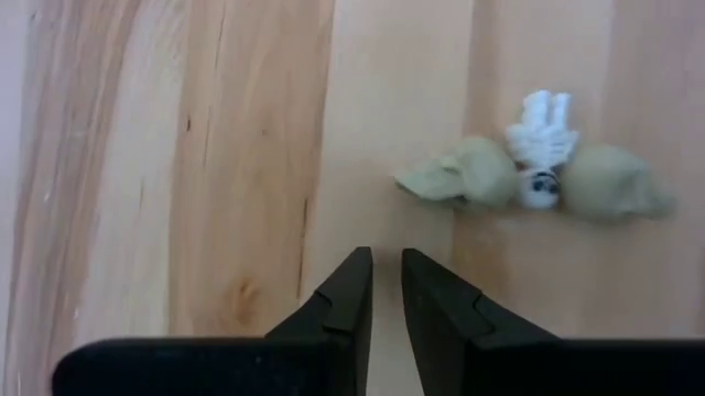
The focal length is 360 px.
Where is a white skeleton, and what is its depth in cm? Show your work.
Location: (542, 139)
Edges: (532, 93), (557, 200)
Apparent size = √((557 - 532)² + (200 - 93)²) = 110 px
Physical size ≈ 3.4 cm
Distance = focal length × physical size / apparent size = 360 × 3.4 / 110 = 11.1 cm
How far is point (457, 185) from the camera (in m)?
0.105
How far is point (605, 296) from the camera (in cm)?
11.9
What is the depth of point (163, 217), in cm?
10.6
